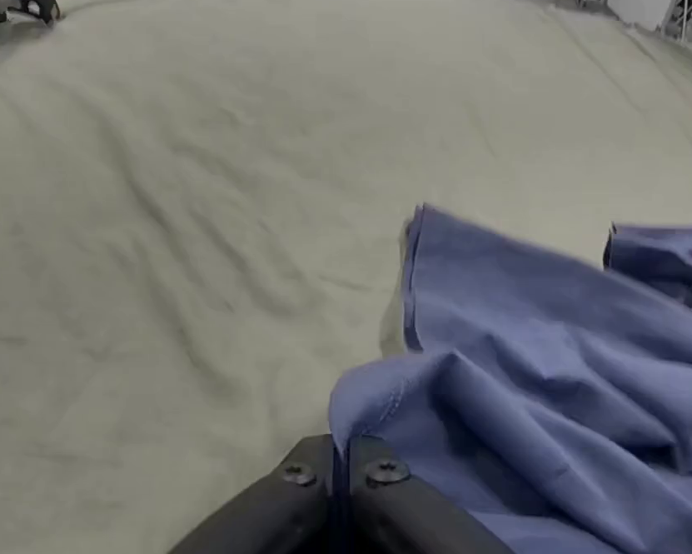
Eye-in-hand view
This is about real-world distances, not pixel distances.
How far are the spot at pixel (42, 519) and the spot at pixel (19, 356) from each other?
Somewhere around 3.8 inches.
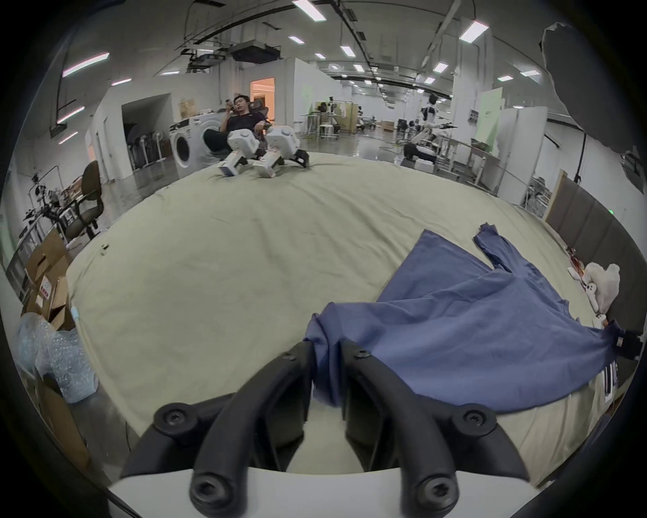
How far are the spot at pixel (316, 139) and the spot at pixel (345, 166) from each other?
Somewhere around 187.6 inches.
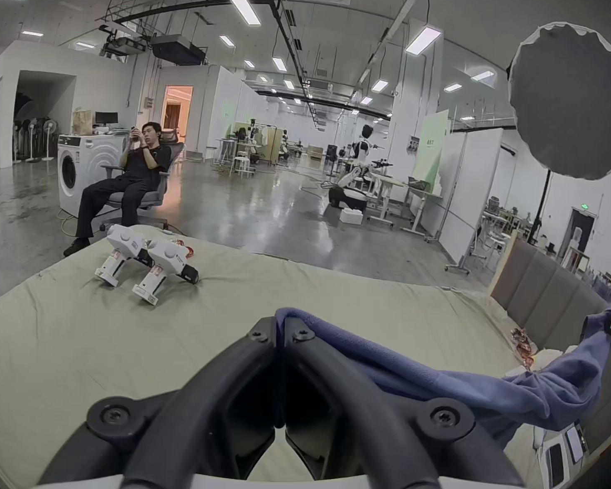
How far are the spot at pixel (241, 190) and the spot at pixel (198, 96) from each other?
Somewhere around 157.7 inches.
